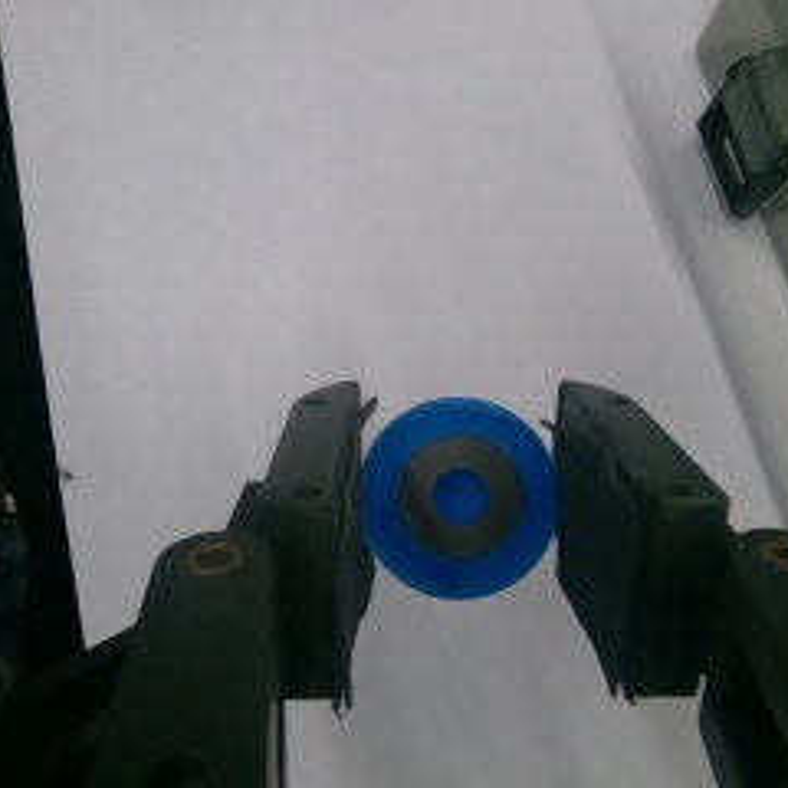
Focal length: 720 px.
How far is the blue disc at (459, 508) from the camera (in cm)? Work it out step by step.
Actual span ≈ 2.6 cm
Endpoints: (459, 398), (459, 599)
Span in the image = 599 - 398 = 201 px
Distance from the camera = focal length × actual span / span in the image = 720 × 2.6 / 201 = 9.3 cm
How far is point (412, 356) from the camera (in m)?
0.164
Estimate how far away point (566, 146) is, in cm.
17.7
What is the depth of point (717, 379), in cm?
16.3
